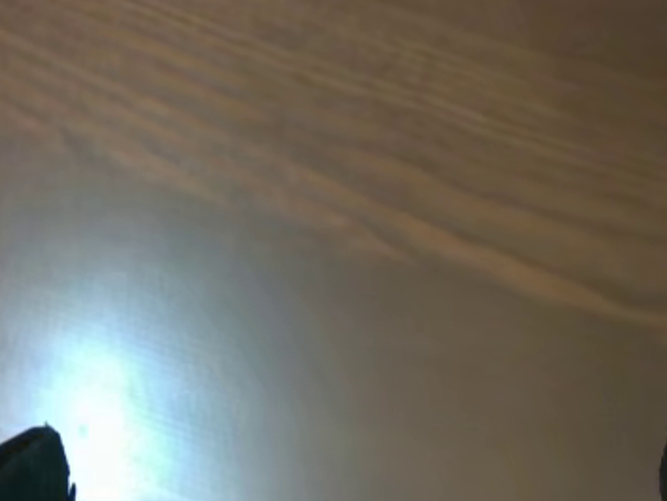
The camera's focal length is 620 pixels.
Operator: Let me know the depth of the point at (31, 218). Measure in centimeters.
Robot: 34.8
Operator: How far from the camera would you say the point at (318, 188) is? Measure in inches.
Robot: 13.3
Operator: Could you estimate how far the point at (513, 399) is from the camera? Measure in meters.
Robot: 0.344
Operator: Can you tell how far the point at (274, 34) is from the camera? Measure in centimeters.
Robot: 33.1
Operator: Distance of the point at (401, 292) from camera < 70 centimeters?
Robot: yes
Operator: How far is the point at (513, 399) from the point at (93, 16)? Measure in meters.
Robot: 0.314
